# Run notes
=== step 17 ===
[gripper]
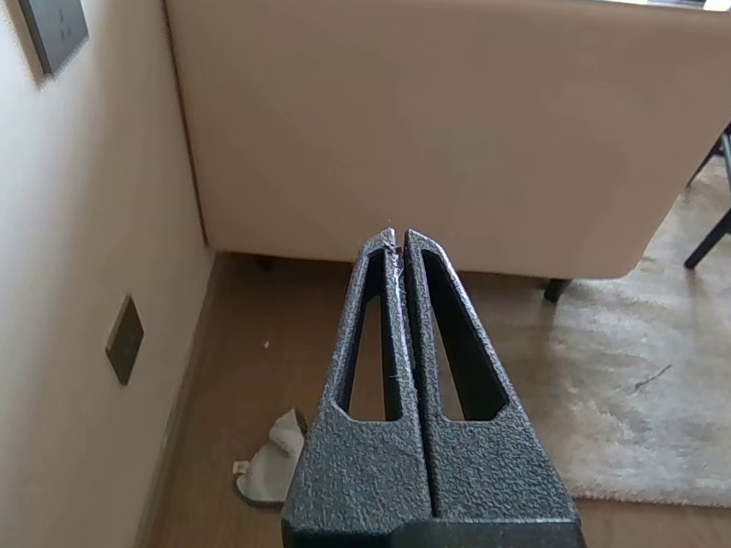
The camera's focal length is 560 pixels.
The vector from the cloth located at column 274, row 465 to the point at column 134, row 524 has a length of 22.4 centimetres.
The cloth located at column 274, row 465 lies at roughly 90.4 centimetres from the camera.
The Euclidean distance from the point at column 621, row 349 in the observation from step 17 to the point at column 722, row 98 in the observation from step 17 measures 54.8 centimetres.
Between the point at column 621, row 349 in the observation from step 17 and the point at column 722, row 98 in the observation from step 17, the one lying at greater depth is the point at column 621, row 349 in the observation from step 17.
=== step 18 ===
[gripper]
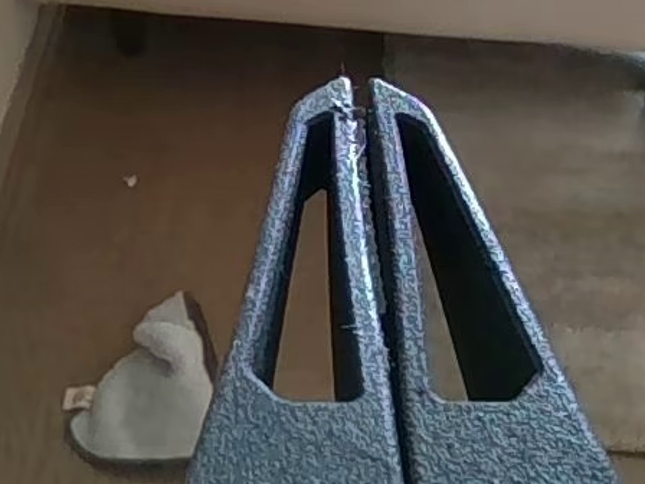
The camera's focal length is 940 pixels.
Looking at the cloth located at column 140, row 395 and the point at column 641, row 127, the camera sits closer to the cloth located at column 140, row 395.
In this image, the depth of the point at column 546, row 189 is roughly 104.0 centimetres.
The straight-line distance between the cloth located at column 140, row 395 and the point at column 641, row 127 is 67.1 centimetres.
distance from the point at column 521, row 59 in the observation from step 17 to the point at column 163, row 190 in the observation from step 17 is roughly 53.1 centimetres
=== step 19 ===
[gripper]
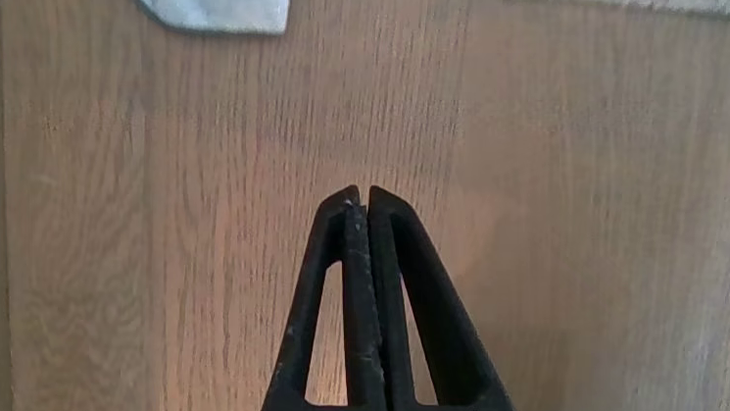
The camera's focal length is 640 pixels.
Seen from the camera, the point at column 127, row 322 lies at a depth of 53.6 centimetres.
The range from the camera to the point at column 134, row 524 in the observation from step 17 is 76.8 centimetres.
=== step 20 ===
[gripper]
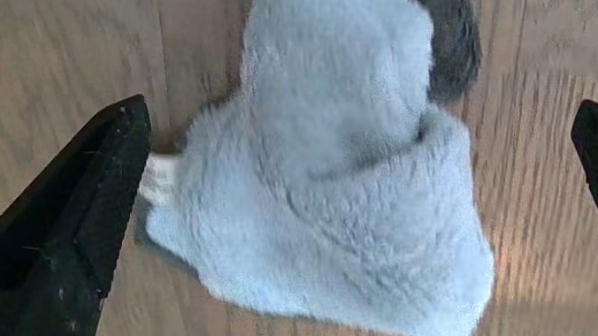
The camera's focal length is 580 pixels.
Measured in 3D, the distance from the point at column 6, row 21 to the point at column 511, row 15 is 18.2 centimetres.
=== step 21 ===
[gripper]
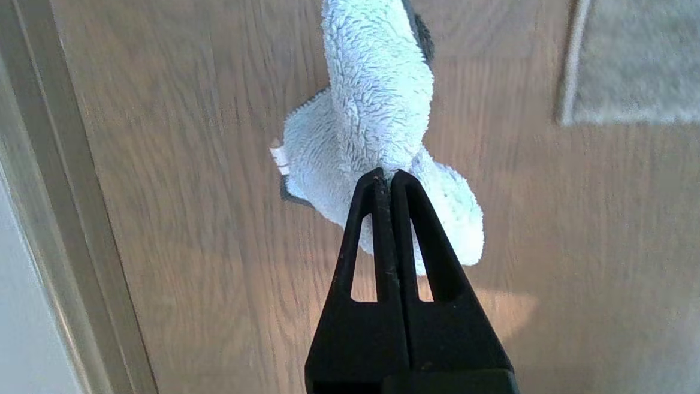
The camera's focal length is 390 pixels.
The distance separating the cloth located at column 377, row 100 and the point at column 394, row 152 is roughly 1.8 centimetres.
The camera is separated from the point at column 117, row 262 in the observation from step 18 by 93.2 centimetres.
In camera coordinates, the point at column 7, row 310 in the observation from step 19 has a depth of 51.6 centimetres.
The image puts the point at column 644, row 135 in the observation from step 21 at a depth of 33.3 centimetres.
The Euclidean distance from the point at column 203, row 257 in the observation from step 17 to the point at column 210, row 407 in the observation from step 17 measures 28.1 centimetres.
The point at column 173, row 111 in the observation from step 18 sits 105.9 centimetres from the camera.
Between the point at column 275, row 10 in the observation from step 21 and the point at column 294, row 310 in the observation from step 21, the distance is 27.6 centimetres.
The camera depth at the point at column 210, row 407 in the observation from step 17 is 101.5 centimetres.
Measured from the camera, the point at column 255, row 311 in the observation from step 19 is 54.6 centimetres away.
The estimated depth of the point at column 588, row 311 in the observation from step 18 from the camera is 95.2 centimetres.
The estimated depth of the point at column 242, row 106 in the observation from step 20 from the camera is 16.6 centimetres.
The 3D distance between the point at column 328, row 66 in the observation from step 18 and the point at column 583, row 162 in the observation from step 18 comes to 31.3 centimetres.
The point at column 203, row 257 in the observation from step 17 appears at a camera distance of 105.3 centimetres.
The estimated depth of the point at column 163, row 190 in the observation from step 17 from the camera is 78.3 centimetres.
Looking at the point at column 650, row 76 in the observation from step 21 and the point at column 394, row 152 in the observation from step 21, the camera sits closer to the point at column 394, row 152 in the observation from step 21.
